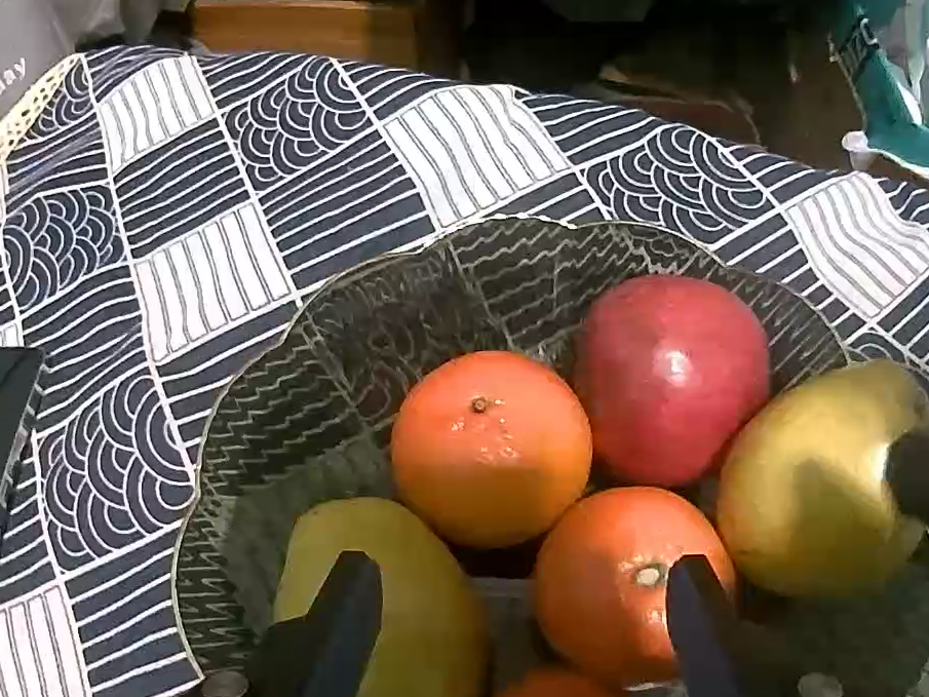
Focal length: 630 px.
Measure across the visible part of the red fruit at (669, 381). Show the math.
Real size ≈ 6.5 cm
Edge pixels: (573, 381), (769, 381)
Size in the image = 769 − 573 = 196 px
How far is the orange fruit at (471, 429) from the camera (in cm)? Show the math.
Real size ≈ 6.2 cm
Edge pixels: (420, 380), (559, 514)
Size in the image = √((559 − 420)² + (514 − 380)²) = 193 px
Distance from the camera = focal length × real size / size in the image = 630 × 6.2 / 193 = 20.2 cm
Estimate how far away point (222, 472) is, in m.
0.203
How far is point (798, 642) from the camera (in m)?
0.194
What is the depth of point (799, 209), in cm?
28.1
